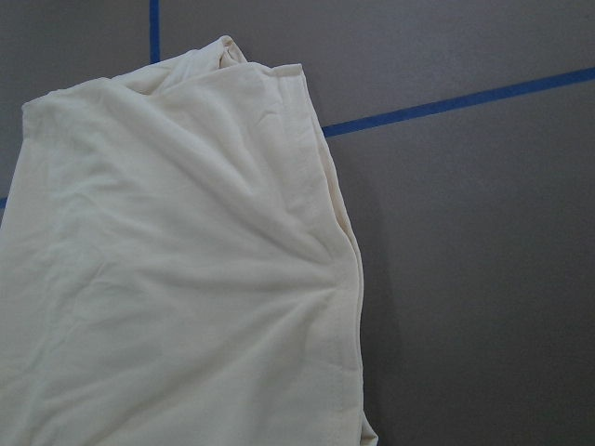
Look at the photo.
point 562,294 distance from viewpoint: 10.7 in
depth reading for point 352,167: 13.0 in
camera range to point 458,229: 11.7 in
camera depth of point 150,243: 12.8 in
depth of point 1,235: 14.2 in
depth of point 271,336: 11.5 in
